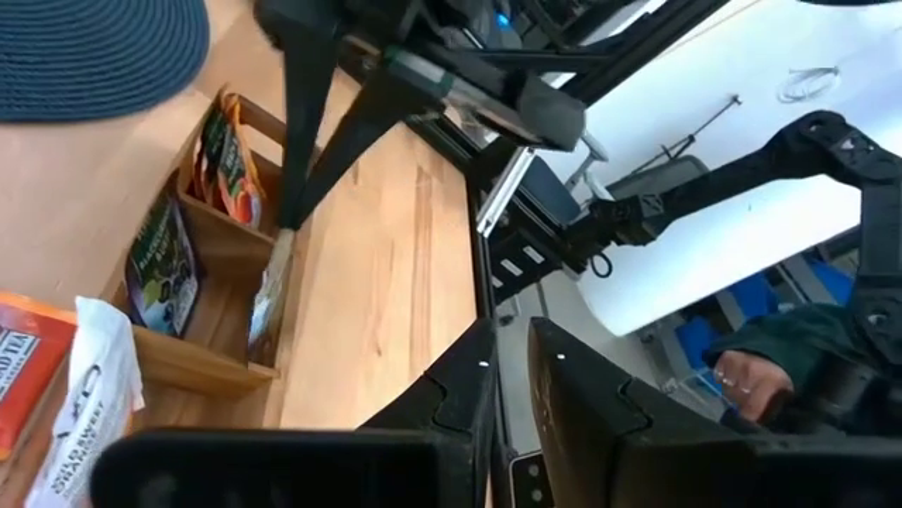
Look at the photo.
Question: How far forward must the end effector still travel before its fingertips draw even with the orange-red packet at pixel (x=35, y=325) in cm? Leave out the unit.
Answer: 7.4

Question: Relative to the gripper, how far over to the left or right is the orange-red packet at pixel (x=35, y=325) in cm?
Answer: left: 18.9

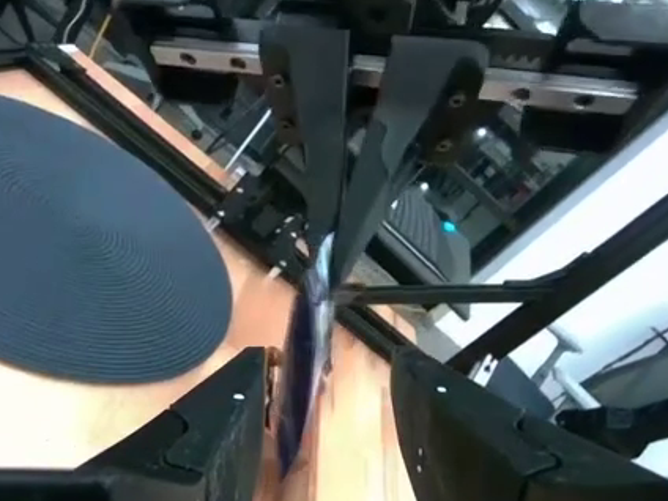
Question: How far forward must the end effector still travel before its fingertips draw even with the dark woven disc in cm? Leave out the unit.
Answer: 32.9

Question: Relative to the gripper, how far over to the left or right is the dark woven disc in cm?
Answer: left: 24.3

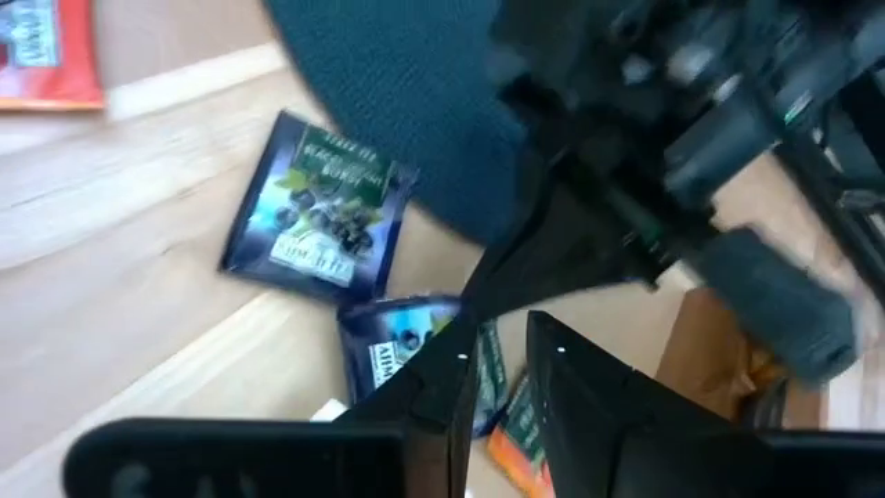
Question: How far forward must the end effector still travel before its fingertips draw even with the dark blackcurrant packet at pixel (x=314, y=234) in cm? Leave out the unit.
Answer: 7.8

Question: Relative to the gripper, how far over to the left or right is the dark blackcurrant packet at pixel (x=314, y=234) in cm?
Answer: left: 6.5

